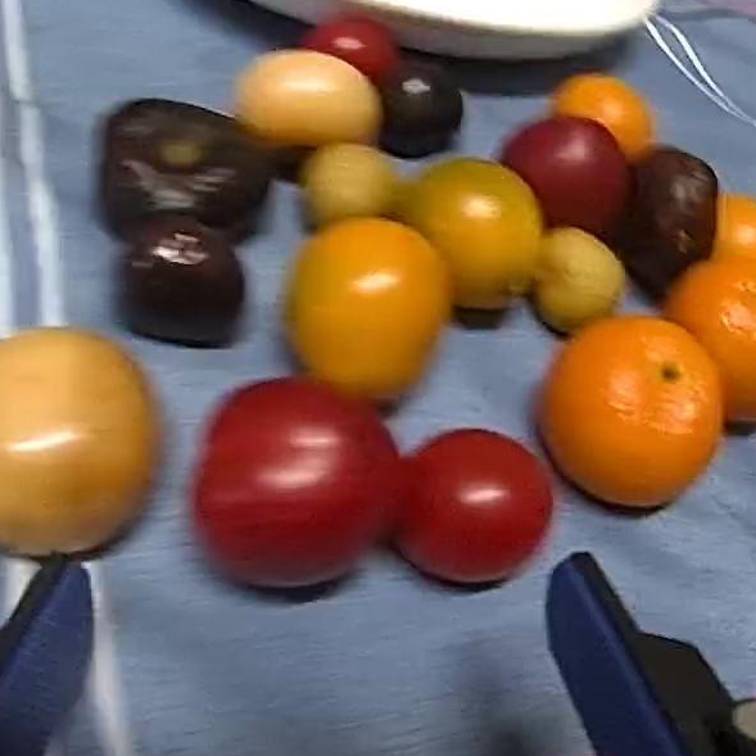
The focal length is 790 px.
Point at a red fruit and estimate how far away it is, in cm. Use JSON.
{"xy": [299, 471], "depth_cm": 13.1}
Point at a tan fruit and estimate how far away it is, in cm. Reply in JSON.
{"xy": [42, 425], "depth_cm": 13.2}
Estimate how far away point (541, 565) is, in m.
0.160
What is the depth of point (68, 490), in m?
0.132
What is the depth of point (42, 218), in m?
0.192
